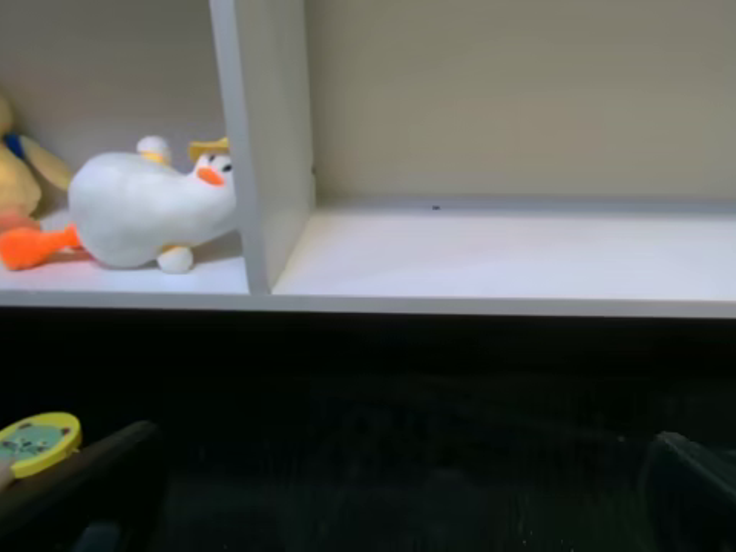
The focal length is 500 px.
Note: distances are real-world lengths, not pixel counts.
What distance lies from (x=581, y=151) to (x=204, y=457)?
0.393 meters

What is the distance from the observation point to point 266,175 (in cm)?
30.5

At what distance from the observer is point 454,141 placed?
44.8 centimetres

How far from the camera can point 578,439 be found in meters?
0.305

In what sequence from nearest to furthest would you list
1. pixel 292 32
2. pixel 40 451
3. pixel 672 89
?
pixel 40 451
pixel 292 32
pixel 672 89

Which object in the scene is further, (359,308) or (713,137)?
(713,137)

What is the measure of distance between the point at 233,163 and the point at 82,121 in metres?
0.240

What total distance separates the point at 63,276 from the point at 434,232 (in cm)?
26.1

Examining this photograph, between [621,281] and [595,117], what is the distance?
0.183m

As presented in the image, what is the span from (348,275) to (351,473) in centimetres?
12.4

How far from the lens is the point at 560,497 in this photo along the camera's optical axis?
10.62 inches

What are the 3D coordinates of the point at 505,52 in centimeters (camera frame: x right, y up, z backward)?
(11.5, 18.6, -41.2)

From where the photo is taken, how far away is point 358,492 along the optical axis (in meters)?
0.281

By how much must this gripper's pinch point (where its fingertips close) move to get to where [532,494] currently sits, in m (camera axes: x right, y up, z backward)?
(0.085, -0.091, -0.174)

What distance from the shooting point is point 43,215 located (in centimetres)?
41.8

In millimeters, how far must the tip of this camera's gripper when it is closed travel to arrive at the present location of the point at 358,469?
213

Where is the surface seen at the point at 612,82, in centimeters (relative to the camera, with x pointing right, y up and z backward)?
(21.0, 16.7, -41.6)

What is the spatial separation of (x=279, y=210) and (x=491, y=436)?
199mm

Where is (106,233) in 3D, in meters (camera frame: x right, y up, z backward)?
(-0.160, 0.026, -0.321)

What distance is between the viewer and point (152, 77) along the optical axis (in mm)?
420

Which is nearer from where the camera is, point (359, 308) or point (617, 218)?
point (359, 308)

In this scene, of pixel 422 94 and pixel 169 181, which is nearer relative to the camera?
pixel 169 181

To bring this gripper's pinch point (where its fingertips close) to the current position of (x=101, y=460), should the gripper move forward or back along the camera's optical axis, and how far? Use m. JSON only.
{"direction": "back", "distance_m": 0.017}

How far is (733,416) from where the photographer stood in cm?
31.1

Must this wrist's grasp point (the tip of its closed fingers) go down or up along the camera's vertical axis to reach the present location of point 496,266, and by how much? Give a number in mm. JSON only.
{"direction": "up", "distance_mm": 38}

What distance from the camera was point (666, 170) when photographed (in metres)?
0.447

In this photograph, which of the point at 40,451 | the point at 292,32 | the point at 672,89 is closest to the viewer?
the point at 40,451
